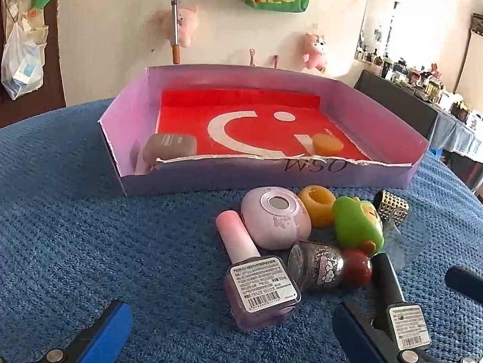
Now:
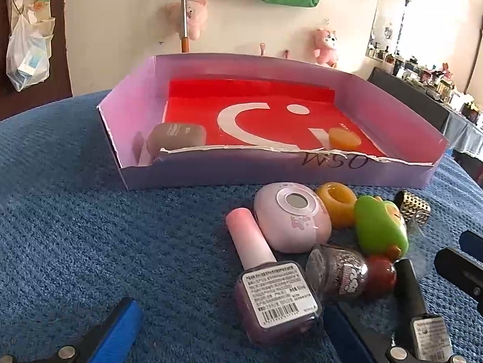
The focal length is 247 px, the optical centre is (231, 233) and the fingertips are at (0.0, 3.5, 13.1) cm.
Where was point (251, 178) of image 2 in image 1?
[239, 183]
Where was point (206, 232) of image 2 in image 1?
[199, 233]
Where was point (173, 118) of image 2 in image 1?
[166, 128]
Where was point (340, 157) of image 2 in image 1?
[319, 162]
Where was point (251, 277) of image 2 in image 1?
[237, 270]
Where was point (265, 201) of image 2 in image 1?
[250, 204]
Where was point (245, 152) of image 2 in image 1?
[232, 160]
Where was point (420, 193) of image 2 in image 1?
[401, 193]
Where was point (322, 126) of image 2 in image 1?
[307, 132]
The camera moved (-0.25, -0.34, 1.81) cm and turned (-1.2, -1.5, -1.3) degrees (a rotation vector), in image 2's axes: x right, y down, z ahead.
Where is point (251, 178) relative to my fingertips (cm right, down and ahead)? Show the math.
Same point in image 1: (239, 183)
Lens distortion: small
With the camera's turn undone = (239, 183) rotated by (1.2, 1.5, 1.3) degrees = (247, 178)
Disparity in x = 247 - 251 = -4 px, too small to triangulate
Depth ≈ 17.8 cm
Right of the camera = (x - centre x) * depth / focal length = (251 - 231) * 17.8 / 247 = 1.4 cm
Down from the camera = (y - centre y) * depth / focal length = (178 - 233) * 17.8 / 247 = -4.0 cm
Offset = (right, down, depth) - fingertips = (1.4, -4.0, 17.8) - (0.0, 3.5, 13.1) = (1.4, -7.5, 4.7) cm
If I closed now, would that point be between the fingertips? no
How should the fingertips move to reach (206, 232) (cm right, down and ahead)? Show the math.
Same point in image 1: (199, 233)
Lens distortion: small
With the camera's turn undone = (199, 233) rotated by (1.2, 1.5, 1.3) degrees = (206, 227)
Disparity in y = 227 - 232 = -5 px, too small to triangulate
Depth ≈ 15.3 cm
Right of the camera = (x - centre x) * depth / focal length = (206 - 231) * 15.3 / 247 = -1.5 cm
Down from the camera = (y - centre y) * depth / focal length = (232 - 233) * 15.3 / 247 = -0.1 cm
Offset = (right, down, depth) - fingertips = (-1.5, -0.1, 15.3) - (0.0, 3.5, 13.1) = (-1.5, -3.6, 2.2) cm
If I closed now, would that point be between the fingertips? no
